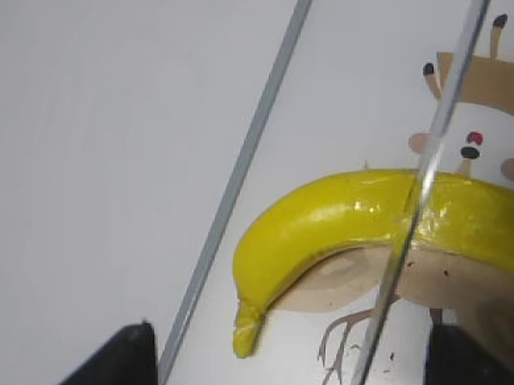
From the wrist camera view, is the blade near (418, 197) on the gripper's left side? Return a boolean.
False
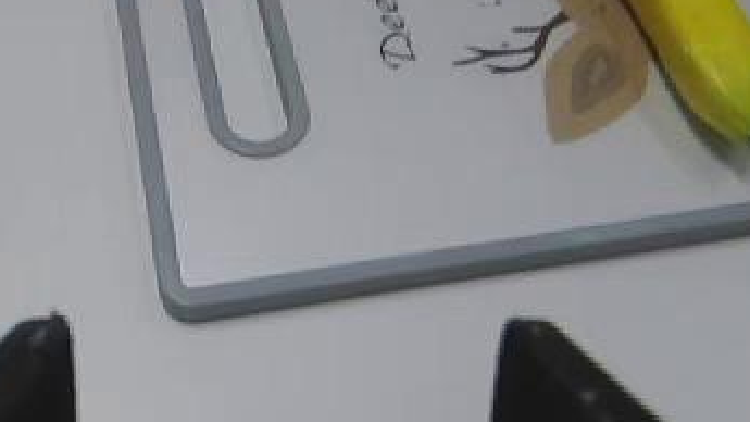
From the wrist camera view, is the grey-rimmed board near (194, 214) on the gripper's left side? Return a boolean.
True
